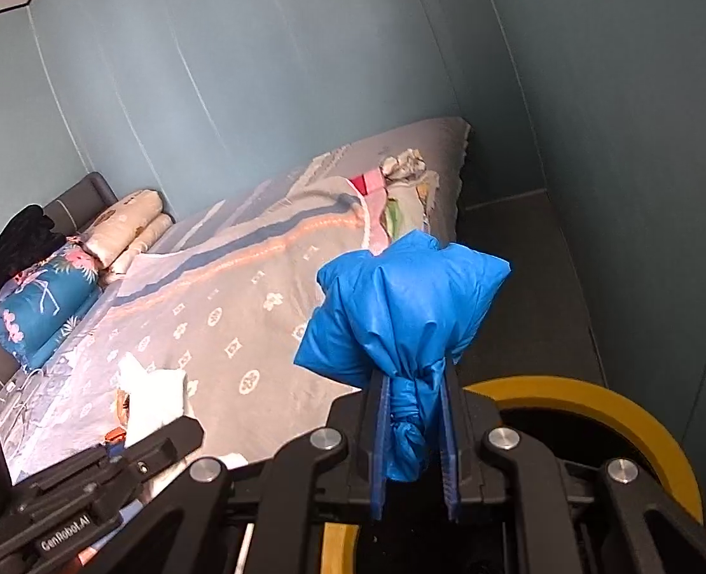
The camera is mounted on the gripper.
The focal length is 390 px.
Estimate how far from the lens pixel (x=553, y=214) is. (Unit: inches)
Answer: Approximately 55 inches.
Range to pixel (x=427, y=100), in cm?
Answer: I'd estimate 149 centimetres.
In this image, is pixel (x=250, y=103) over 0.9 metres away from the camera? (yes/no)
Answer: Yes.
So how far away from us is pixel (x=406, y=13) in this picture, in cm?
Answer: Maybe 128 centimetres.
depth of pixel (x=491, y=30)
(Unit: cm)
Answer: Close to 123 centimetres.
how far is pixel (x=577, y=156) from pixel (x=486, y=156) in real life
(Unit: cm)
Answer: That's roughly 101 centimetres.
